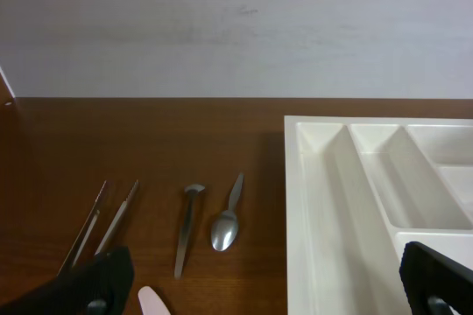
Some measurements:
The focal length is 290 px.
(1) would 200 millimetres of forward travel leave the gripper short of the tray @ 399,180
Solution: Yes
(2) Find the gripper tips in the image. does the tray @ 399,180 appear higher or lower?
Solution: Higher
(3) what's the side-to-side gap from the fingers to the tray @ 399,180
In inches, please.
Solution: right by 7.1
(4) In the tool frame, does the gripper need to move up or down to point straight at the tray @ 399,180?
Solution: down
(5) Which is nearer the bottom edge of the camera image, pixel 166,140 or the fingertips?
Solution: The fingertips
